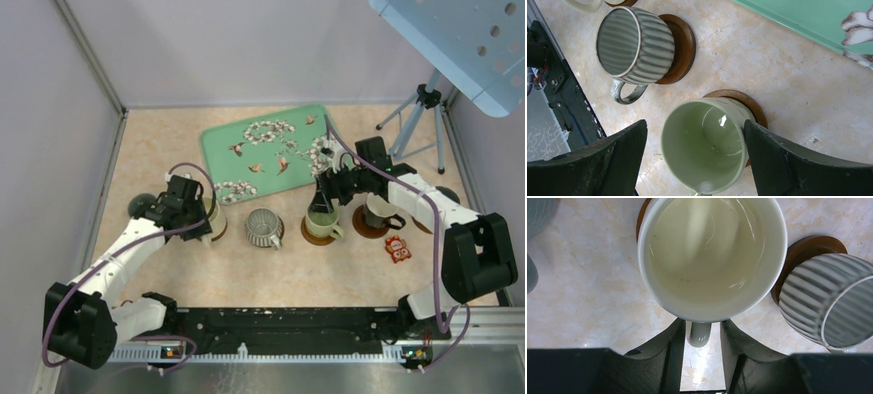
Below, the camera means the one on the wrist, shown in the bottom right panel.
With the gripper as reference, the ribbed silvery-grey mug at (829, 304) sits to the right.
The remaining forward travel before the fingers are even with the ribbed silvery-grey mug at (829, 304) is 0.6 in.
